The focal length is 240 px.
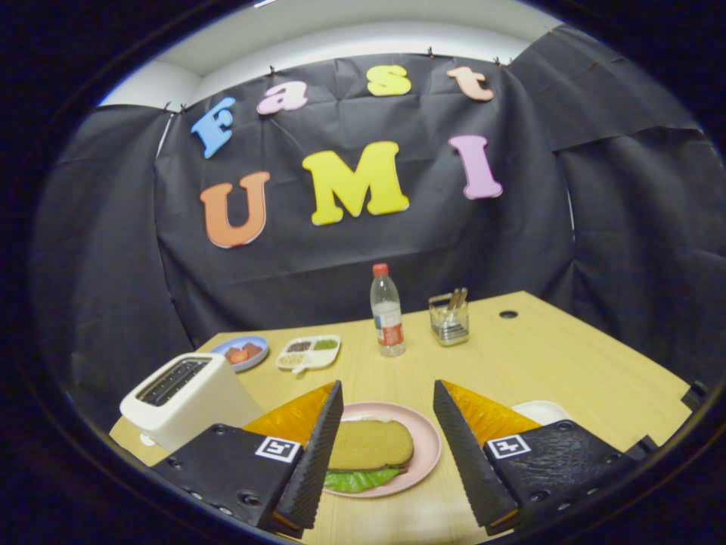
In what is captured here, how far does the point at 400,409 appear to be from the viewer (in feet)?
0.997

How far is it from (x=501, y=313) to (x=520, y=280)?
13.21 inches

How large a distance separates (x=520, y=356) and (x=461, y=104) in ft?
3.574

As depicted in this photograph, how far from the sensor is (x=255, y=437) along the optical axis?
6.5 centimetres

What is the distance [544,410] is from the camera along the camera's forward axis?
218 millimetres

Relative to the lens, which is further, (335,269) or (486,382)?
(335,269)

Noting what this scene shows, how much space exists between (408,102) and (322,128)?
0.379m

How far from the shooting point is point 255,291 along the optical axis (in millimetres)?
878

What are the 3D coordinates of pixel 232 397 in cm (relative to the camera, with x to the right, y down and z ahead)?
(-19.7, 20.0, 26.8)

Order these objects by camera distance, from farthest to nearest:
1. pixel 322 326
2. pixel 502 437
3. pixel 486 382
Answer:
pixel 322 326, pixel 486 382, pixel 502 437

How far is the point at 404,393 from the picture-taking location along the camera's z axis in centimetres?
38.0

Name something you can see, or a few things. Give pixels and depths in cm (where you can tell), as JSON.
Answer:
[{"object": "red-capped bottle", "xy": [386, 312], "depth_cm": 50.1}, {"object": "white toaster", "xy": [187, 397]}, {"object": "pink plate", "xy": [426, 447], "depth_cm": 22.6}]

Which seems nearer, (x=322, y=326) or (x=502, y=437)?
(x=502, y=437)

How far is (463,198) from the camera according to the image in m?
0.808

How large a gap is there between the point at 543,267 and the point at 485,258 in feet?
0.903

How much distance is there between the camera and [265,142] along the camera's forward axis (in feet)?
2.644

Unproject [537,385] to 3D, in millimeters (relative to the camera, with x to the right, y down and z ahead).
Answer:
(293, 226, 294)

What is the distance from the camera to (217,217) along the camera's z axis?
838 mm
